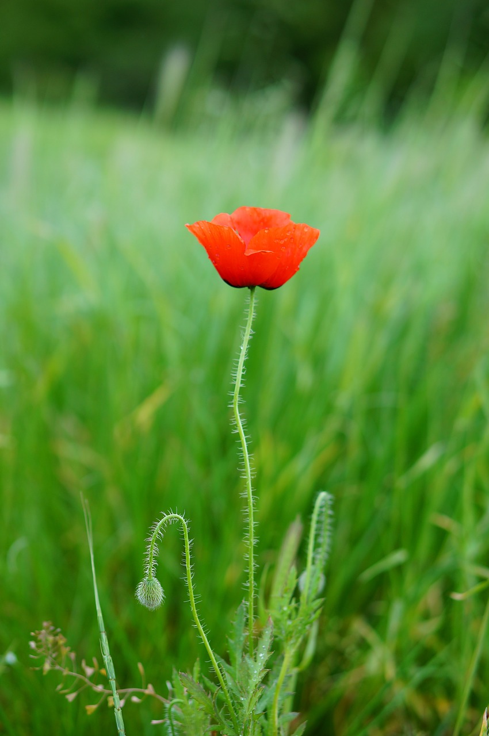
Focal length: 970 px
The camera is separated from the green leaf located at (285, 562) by 52.2cm.
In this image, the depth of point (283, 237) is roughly 46.7cm.
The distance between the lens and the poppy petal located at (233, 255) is 45.5cm.
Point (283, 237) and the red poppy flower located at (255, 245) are 1.5cm apart.
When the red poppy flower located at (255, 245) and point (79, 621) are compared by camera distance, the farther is point (79, 621).
